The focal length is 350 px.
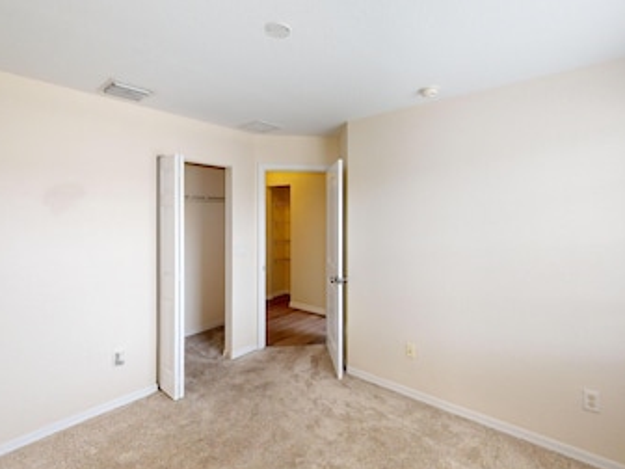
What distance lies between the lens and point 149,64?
2.05 metres

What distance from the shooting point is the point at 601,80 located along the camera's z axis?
194 cm

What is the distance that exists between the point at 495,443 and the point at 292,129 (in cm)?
306

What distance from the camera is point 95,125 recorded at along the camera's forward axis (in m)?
2.64

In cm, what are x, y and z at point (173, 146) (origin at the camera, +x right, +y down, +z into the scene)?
(-125, -82, 314)

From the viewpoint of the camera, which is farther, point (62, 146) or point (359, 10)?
point (62, 146)

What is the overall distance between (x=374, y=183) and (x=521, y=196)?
1.18m

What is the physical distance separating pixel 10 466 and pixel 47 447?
19 cm

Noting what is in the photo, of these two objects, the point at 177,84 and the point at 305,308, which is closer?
the point at 177,84

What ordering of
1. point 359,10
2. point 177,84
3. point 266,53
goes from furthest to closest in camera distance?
point 177,84 > point 266,53 > point 359,10

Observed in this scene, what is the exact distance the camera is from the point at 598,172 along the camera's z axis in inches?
78.4

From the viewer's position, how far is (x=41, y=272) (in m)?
2.47

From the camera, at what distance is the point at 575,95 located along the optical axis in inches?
79.9

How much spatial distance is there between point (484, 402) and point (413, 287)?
36.5 inches

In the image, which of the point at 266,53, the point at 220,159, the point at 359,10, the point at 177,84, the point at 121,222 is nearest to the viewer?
the point at 359,10

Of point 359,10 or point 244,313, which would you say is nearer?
point 359,10

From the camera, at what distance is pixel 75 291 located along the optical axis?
8.66ft

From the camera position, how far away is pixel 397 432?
244cm

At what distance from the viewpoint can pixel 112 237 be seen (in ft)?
9.22

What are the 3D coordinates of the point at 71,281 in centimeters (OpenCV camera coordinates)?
(-175, 33, 262)

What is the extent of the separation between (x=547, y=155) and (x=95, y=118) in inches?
127

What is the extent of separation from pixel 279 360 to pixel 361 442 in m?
1.45

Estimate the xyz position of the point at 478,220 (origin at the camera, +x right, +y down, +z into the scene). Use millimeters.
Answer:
(1213, -116, 2481)
